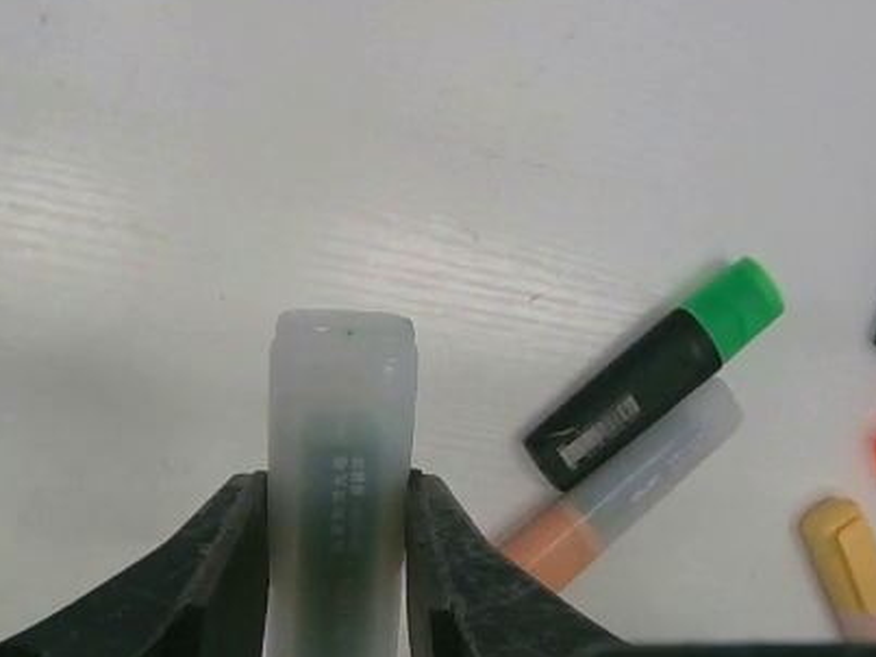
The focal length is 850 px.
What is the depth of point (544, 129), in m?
0.284
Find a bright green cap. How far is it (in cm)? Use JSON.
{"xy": [735, 305], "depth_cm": 29.4}
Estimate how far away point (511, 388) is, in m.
0.290
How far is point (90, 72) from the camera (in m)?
0.245
